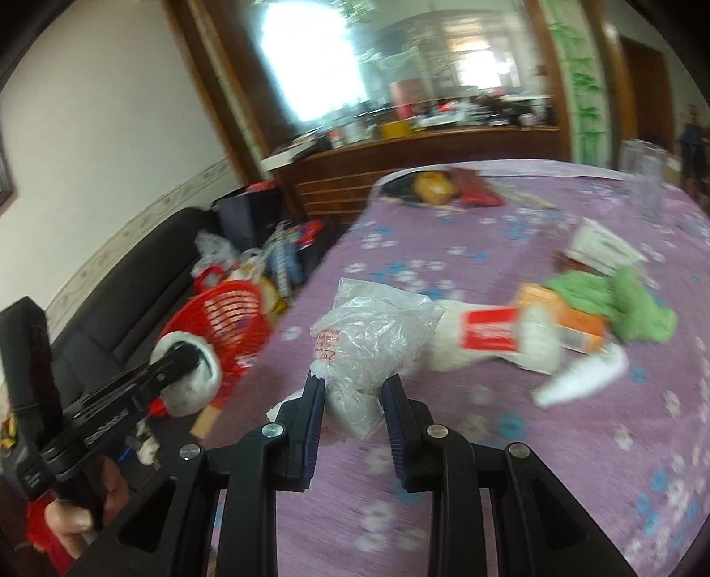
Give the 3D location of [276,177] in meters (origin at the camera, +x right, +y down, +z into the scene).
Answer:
(-0.374, -0.543, 1.216)

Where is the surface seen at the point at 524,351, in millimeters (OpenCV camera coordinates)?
(141, 50, 191)

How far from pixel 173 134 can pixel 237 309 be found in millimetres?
1388

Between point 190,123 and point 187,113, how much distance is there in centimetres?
7.7

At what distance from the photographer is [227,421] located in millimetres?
256

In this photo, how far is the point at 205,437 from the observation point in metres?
0.24

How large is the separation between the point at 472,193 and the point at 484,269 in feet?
0.68

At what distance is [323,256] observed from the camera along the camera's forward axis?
1.05 m

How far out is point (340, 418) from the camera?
10.5 cm

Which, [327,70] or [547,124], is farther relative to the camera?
[327,70]

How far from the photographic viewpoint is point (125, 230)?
38.65 inches

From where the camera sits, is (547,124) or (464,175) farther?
(547,124)

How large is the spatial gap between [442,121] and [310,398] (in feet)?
3.11

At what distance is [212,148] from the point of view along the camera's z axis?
135.6cm

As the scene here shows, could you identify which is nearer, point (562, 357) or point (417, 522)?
point (417, 522)

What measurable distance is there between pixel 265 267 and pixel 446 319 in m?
0.90

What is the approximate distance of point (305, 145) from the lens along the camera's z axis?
3.399ft

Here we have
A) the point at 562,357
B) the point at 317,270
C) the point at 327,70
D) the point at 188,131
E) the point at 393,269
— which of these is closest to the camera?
the point at 562,357

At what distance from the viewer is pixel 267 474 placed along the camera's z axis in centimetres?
5.8

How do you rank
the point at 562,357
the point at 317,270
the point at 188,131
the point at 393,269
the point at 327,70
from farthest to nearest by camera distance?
the point at 188,131 > the point at 327,70 > the point at 317,270 > the point at 393,269 > the point at 562,357

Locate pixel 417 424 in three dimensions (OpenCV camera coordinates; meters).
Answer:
(0.020, 0.044, 0.079)

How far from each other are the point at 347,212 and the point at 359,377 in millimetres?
1093

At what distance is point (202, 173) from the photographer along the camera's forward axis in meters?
1.33
